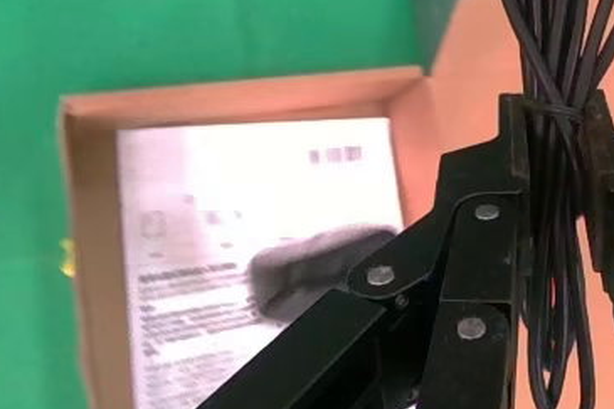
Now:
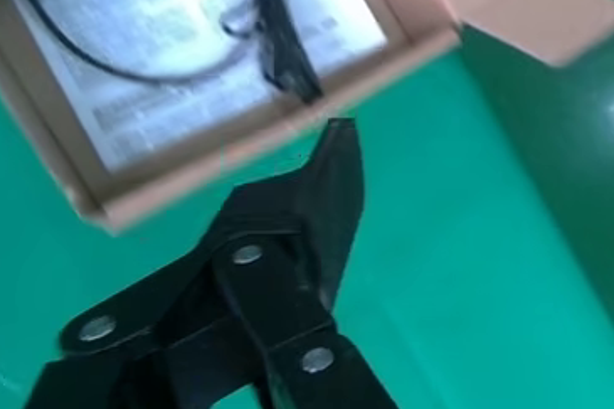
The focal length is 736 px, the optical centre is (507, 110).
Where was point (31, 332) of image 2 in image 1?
out of view
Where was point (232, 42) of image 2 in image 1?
out of view
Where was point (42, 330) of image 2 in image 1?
out of view
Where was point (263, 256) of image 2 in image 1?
on the gripper
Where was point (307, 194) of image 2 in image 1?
on the gripper
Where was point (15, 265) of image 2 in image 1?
out of view
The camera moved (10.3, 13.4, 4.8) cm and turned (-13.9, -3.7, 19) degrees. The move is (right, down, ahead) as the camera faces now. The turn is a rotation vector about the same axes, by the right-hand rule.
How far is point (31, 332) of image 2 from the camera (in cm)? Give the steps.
Same point in image 1: out of view, so can't triangulate
Depth by eye ≈ 30.9 cm
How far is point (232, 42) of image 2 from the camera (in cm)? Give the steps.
Same point in image 1: out of view, so can't triangulate
Depth by eye ≈ 36.5 cm
